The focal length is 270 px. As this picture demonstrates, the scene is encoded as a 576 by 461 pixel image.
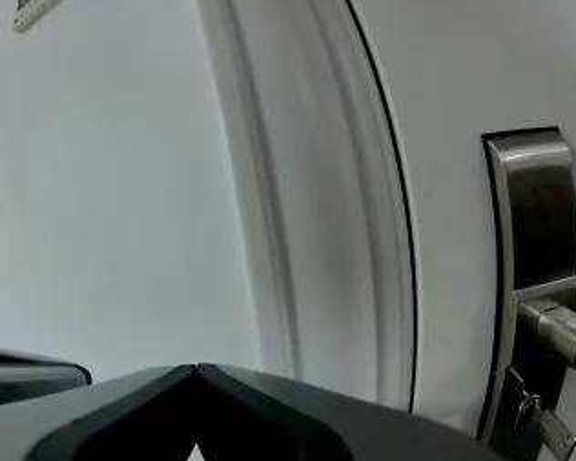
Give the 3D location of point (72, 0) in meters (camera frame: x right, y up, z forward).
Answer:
(-0.229, 0.274, 0.194)

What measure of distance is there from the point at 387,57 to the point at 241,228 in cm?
15.4

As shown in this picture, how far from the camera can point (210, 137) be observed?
0.195 m

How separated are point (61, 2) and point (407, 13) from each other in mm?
371

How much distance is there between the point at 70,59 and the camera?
7.91 inches

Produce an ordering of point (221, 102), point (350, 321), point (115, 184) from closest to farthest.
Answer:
point (221, 102) < point (350, 321) < point (115, 184)

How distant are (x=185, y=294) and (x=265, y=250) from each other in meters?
0.086

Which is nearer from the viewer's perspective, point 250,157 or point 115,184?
point 250,157

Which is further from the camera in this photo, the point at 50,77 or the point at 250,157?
the point at 50,77

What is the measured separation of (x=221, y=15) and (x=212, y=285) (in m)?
0.200

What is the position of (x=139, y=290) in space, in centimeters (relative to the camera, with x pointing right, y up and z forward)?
(-12.6, -5.5, 21.3)

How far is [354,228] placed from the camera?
0.597ft

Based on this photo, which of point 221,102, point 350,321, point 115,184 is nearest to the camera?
point 221,102

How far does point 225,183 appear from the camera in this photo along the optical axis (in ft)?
0.647

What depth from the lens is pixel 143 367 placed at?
220mm

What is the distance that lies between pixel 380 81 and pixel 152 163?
0.182m

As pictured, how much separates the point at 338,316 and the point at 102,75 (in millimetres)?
289

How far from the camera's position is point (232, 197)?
0.648ft

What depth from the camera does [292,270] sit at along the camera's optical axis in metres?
0.176

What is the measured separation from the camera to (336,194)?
0.586 feet

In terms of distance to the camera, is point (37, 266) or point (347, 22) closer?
point (347, 22)

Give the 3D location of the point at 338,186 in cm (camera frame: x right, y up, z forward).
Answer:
(3.2, 2.7, 17.9)

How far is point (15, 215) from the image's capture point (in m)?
0.226
